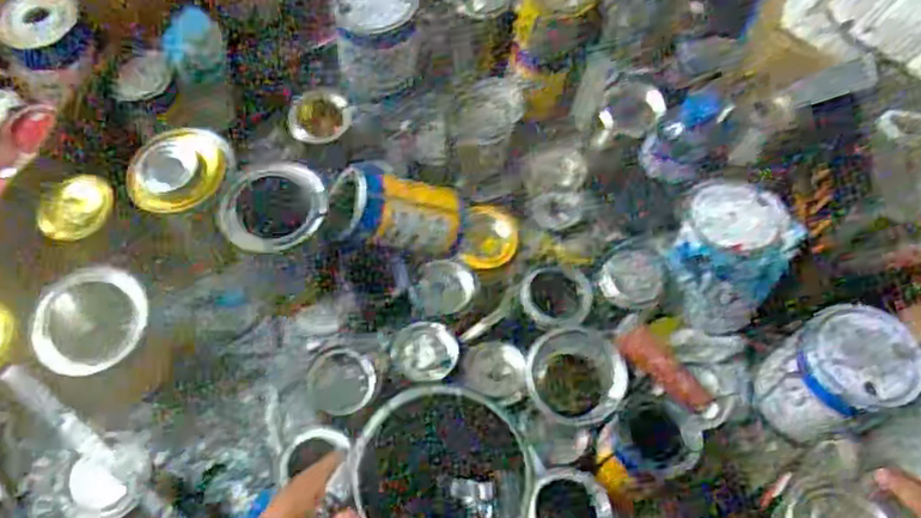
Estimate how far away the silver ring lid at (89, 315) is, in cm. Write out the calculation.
Endpoints: (29, 322), (148, 322)
Real size ≈ 11.6 cm
Apparent size = 148 − 29 = 119 px
Focal length ≈ 780 px
Depth = focal length × real size ÷ apparent size = 780 × 11.6 ÷ 119 = 76.0 cm
